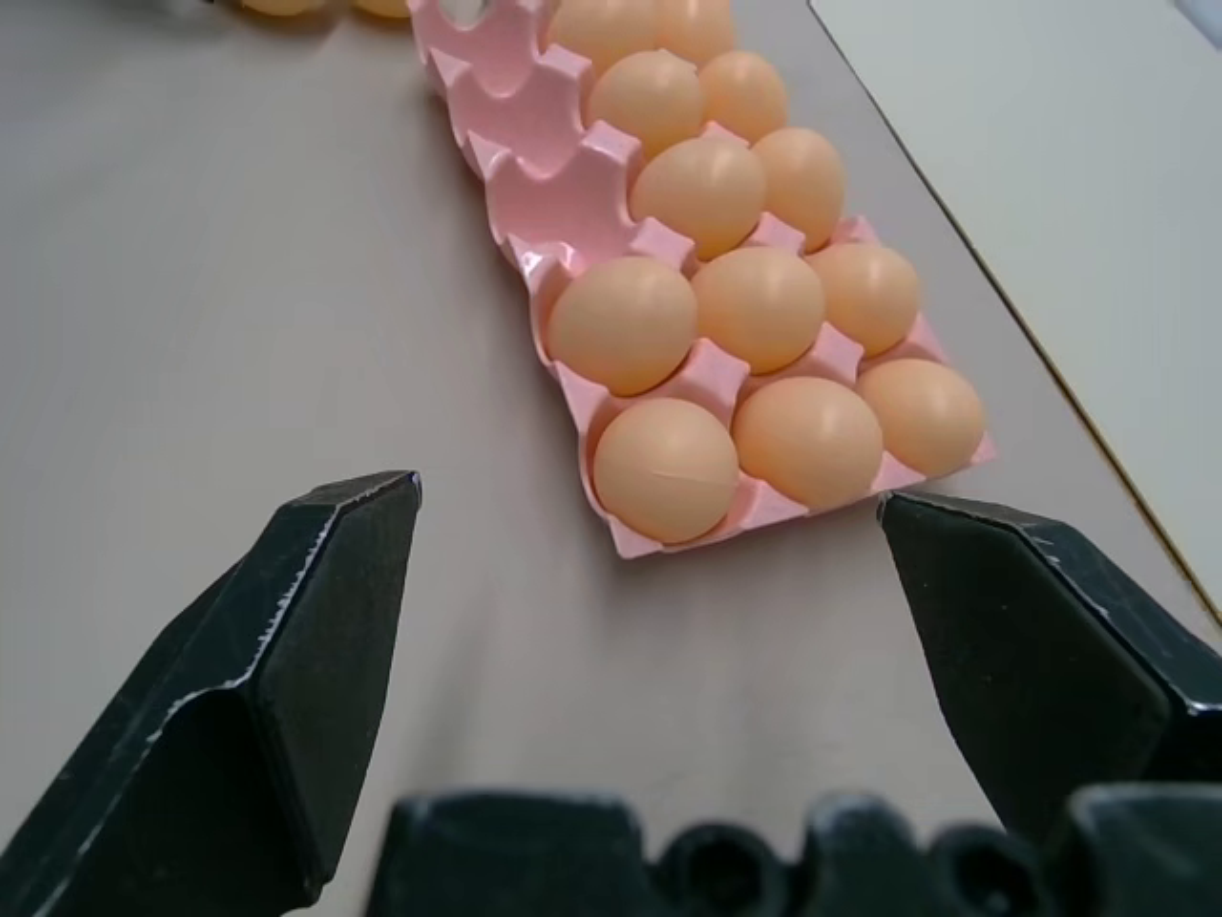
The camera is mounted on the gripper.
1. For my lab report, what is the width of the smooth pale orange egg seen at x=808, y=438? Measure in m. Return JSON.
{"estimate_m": 0.041}
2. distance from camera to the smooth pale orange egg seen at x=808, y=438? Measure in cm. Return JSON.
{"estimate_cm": 20.6}
